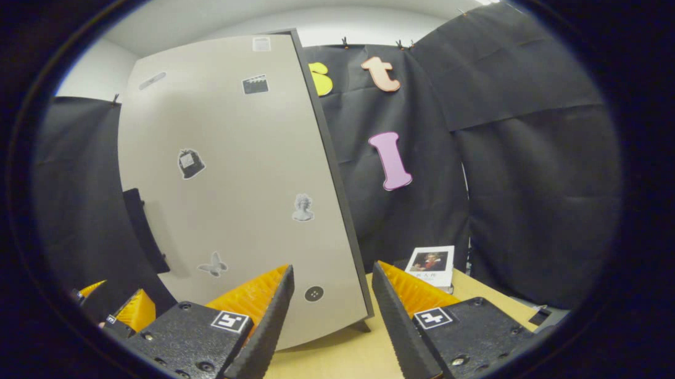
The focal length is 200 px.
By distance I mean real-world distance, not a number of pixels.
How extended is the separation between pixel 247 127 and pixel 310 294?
33.8cm

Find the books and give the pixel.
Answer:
[433, 262]

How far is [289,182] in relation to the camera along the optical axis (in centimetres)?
29.7

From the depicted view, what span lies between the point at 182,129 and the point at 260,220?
0.686 ft

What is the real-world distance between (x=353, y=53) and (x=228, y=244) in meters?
1.320

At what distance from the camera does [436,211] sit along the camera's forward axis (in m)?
1.062

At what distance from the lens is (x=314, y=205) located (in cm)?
31.0

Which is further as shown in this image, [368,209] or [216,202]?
[368,209]

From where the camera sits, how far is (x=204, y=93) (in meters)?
0.242

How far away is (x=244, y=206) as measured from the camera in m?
0.277

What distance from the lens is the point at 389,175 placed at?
3.359 feet

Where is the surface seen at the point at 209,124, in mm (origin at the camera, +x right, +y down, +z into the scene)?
(-192, -120, 252)

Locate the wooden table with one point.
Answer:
[331, 364]

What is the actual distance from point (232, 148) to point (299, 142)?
0.102m

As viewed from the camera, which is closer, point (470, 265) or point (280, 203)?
point (280, 203)

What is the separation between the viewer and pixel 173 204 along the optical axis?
231 mm

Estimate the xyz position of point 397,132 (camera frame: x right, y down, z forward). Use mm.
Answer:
(329, -356, 1043)

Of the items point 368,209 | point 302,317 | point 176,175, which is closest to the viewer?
point 176,175

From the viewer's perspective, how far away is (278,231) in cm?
29.5
